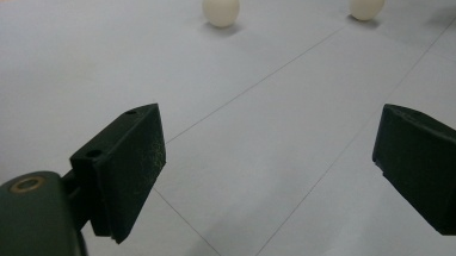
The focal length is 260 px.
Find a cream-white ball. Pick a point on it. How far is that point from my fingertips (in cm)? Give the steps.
Where the fingertips would meet: at (264, 129), depth ~ 10.8 cm
Cream-white ball: at (219, 17), depth ~ 26.6 cm
Ahead = object depth - fingertip depth = 26.6 - 10.8 = 15.8 cm
Right of the fingertips ~ -4.0 cm
Down from the fingertips ~ -12.3 cm
Straight-line distance = sqrt(ahead**2 + right**2 + down**2) = sqrt(15.8**2 + (-4.0)**2 + (-12.3)**2) = 20.4 cm
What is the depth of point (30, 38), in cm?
24.0
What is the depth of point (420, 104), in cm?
22.2
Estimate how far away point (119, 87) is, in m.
0.204
